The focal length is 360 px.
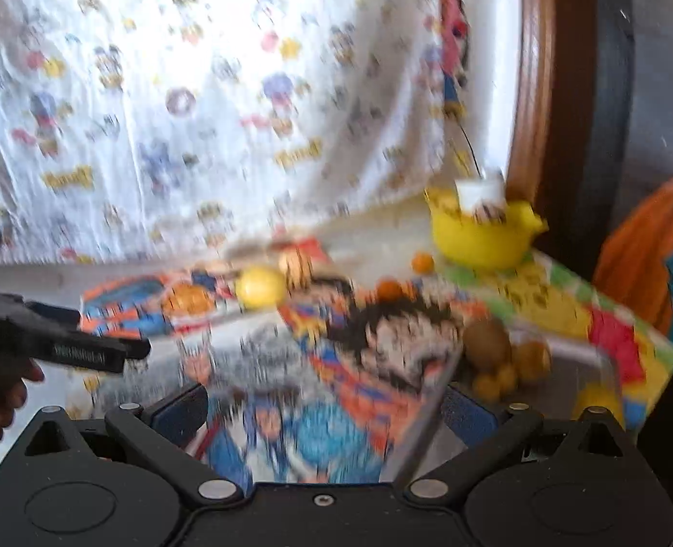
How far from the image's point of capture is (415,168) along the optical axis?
0.591 metres

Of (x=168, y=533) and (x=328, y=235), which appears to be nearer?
(x=168, y=533)

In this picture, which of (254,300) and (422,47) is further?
(422,47)

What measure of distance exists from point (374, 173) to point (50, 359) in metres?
0.503

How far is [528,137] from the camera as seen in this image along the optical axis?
1.896ft

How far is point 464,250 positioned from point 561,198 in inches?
13.62

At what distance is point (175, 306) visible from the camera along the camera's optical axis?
42.5 cm

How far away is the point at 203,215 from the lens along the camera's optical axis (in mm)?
439

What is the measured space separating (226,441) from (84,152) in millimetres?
365

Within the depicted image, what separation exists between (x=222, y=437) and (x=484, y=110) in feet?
2.358

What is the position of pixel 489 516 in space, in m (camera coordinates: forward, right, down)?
(0.044, 0.025, 0.038)

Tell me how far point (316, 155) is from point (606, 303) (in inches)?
20.79

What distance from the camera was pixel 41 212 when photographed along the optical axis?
0.340 metres

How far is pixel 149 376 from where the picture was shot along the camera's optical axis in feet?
1.002

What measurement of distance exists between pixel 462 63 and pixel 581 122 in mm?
303

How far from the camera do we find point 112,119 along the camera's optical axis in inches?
13.42

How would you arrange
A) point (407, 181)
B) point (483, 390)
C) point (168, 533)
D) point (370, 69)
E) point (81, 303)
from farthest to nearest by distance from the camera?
1. point (407, 181)
2. point (370, 69)
3. point (81, 303)
4. point (483, 390)
5. point (168, 533)

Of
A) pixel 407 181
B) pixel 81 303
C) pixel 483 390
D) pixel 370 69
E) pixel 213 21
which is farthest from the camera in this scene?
pixel 407 181

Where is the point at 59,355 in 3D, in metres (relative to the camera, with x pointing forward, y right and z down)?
(0.175, -0.176, 0.049)

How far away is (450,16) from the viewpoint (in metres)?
0.507

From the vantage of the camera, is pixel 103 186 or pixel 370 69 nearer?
pixel 103 186

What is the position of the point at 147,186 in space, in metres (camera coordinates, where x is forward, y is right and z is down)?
(0.392, -0.231, -0.111)

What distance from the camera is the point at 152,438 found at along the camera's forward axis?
66mm
